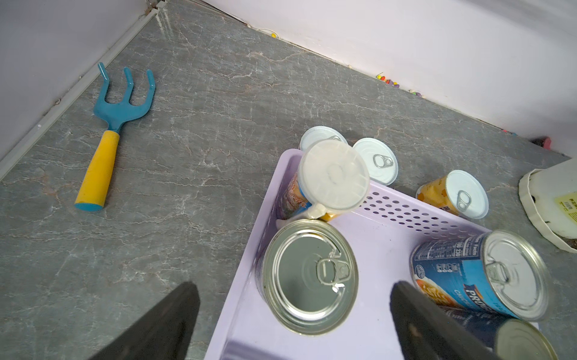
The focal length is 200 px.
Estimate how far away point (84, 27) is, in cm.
35.0
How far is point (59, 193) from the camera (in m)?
0.25
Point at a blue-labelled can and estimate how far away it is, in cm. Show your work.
Location: (309, 274)
Edges: (267, 304), (351, 249)
Size in the image = sqrt((351 - 267)^2 + (304 - 249)^2) = 100 px
Actual size: about 7.8 cm
Depth = focal length * actual size / size in the image = 200 * 7.8 / 100 = 15.6 cm
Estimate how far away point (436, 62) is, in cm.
44.1
